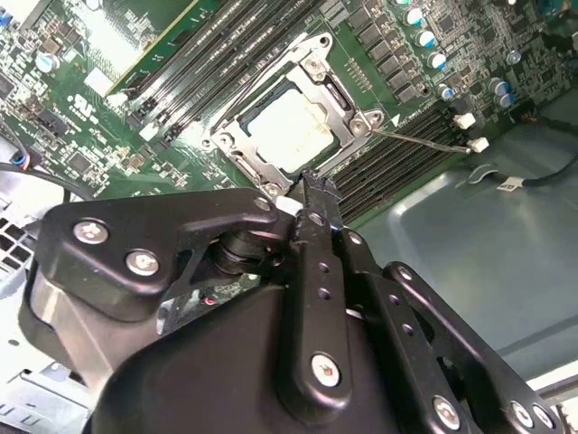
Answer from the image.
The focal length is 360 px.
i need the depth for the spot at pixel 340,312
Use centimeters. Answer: 7.9 centimeters
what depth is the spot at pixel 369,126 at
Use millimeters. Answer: 224 millimeters
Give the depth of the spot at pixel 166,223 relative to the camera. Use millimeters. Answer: 83 millimeters
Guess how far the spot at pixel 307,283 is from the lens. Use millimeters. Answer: 83 millimeters
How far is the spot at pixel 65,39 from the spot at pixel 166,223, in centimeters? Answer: 17.8 centimeters
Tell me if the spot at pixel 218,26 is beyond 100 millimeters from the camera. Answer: yep
